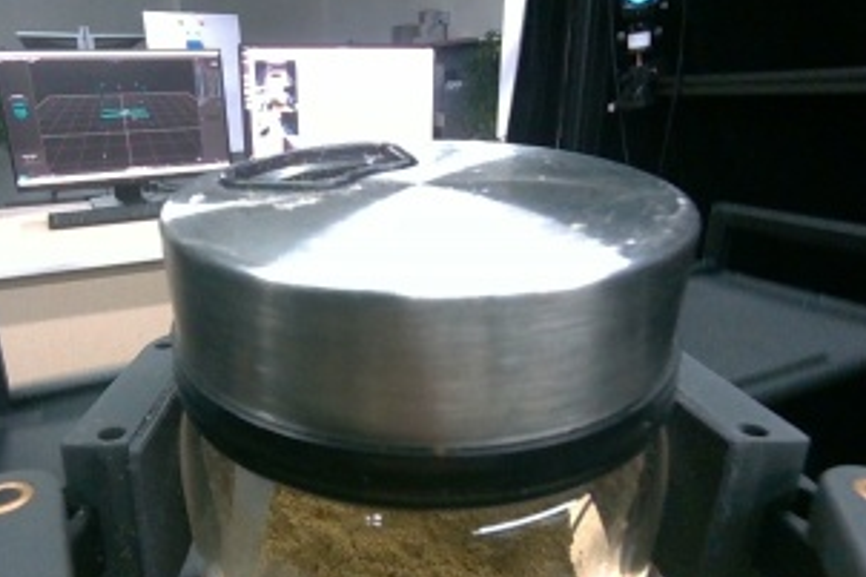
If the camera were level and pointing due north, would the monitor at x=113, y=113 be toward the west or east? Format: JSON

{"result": "west"}

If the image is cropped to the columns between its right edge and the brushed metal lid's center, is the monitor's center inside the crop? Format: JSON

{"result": "no"}

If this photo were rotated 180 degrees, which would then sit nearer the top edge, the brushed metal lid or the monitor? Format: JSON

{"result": "the brushed metal lid"}

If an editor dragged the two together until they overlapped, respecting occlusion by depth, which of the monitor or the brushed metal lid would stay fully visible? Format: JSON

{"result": "the brushed metal lid"}

